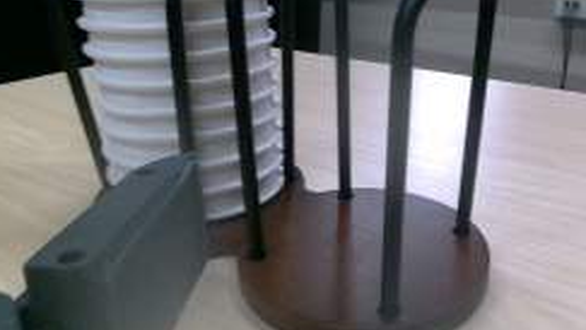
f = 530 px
> distance camera the spot at pixel (x=56, y=124)
Tell me briefly.
The spot at pixel (x=56, y=124) sits about 0.439 metres away.
> Along the viewing direction, how far away is the spot at pixel (x=312, y=297)? Tell me briefly.
It's 0.199 metres away.
> The spot at pixel (x=394, y=227) to the spot at pixel (x=56, y=124), how far? Tell me briefly.
About 0.350 metres, straight-line.
> between the spot at pixel (x=186, y=20) and the spot at pixel (x=196, y=177) which is further from camera
Tell me briefly.
It would be the spot at pixel (x=186, y=20).
> Who is nearer to the camera, the spot at pixel (x=276, y=251) or the spot at pixel (x=394, y=227)? Tell me briefly.
The spot at pixel (x=394, y=227) is nearer.
